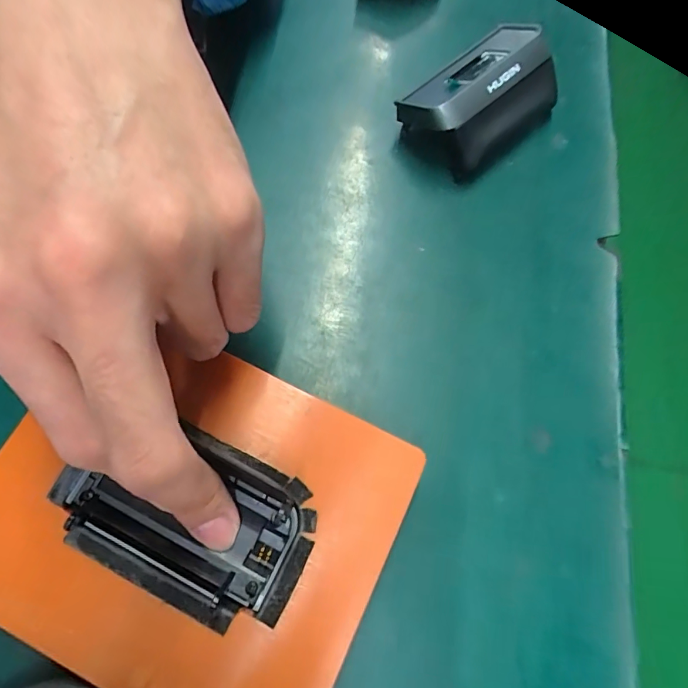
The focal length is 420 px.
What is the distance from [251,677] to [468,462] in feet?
0.34

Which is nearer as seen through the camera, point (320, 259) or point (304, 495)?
point (304, 495)

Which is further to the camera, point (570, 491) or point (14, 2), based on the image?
point (570, 491)

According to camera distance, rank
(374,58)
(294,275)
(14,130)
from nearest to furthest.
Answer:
1. (14,130)
2. (294,275)
3. (374,58)

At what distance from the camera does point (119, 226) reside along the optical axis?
0.318 feet

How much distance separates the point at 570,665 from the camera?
14.9cm

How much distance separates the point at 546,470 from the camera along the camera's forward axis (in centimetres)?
16.7

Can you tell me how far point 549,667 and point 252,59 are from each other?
33.5cm

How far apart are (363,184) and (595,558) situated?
18.7 cm

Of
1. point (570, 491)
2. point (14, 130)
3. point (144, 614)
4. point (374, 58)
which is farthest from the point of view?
point (374, 58)

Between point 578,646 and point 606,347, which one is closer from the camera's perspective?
point 578,646

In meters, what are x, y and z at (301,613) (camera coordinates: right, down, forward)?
(-0.014, 0.088, 0.137)

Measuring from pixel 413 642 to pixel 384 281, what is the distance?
14.1cm

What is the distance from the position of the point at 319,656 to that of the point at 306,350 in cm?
10.8

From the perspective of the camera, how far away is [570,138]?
8.30 inches

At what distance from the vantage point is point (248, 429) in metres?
0.15

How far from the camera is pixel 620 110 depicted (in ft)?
0.95

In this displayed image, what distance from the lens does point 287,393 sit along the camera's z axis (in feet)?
0.52

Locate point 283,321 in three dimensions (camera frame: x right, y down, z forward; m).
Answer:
(-0.027, -0.010, 0.185)

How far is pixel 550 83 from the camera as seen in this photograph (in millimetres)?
207

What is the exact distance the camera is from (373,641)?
0.493 ft

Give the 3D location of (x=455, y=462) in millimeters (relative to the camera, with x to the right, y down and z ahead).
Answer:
(45, 48, 168)
